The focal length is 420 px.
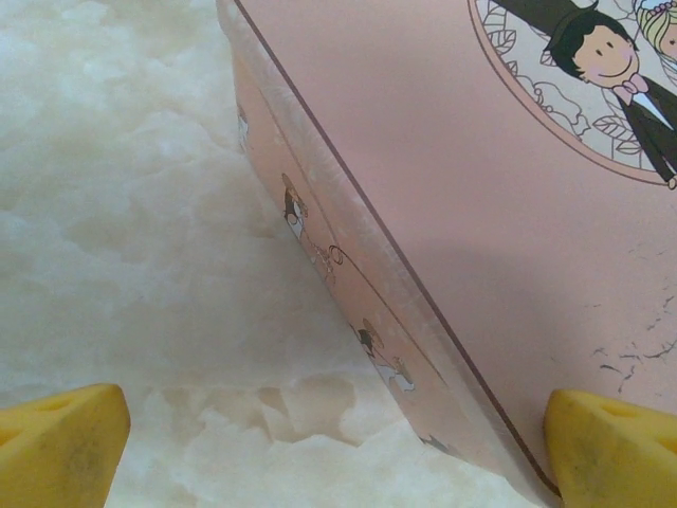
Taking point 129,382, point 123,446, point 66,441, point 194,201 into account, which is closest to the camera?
point 66,441

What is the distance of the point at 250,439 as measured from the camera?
16.2 cm

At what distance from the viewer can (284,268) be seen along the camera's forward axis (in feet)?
0.60

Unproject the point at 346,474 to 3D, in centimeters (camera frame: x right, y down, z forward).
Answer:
(0.6, 8.6, 16.4)

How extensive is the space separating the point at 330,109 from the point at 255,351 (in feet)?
0.35

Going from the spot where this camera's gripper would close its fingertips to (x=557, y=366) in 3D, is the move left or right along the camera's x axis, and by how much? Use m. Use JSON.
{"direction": "right", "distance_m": 0.052}

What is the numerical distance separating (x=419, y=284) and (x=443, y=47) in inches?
2.67

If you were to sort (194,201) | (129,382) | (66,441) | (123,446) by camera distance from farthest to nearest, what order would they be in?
1. (194,201)
2. (129,382)
3. (123,446)
4. (66,441)

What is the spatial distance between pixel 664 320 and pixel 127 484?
0.18 m

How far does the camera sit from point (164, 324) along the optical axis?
0.17 meters

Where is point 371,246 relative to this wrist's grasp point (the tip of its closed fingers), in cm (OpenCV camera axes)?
(0.9, -3.7, 0.5)

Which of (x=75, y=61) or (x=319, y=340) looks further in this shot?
(x=75, y=61)

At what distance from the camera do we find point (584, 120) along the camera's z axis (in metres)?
0.12

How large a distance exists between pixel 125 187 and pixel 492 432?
172 mm

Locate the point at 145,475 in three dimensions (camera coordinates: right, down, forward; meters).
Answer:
(-0.069, 0.081, 0.154)

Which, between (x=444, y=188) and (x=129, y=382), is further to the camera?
(x=129, y=382)

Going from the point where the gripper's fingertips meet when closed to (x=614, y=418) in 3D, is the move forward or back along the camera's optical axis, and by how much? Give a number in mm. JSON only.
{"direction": "back", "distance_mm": 18}

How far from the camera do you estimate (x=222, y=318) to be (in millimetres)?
174

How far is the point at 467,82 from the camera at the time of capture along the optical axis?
0.11m

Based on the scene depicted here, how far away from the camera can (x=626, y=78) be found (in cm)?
12.6

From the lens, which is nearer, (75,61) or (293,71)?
(293,71)

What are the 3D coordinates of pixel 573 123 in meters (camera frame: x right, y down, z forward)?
(0.068, -0.038, 0.115)

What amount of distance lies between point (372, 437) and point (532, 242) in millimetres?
107

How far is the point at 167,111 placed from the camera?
197mm

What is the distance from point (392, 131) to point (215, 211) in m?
0.11

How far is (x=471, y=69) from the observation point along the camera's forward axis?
0.11 metres

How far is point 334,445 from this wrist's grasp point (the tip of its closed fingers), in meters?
0.08
